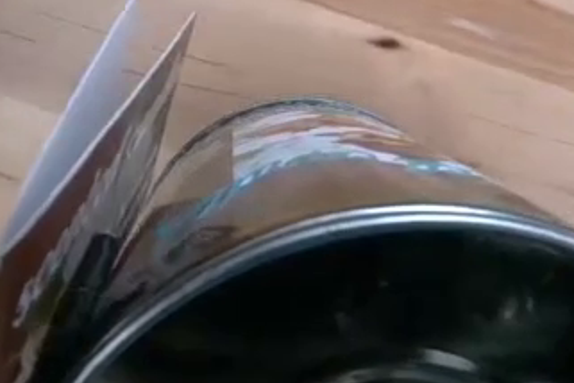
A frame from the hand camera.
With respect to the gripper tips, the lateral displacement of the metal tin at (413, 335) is one centimetre to the right.
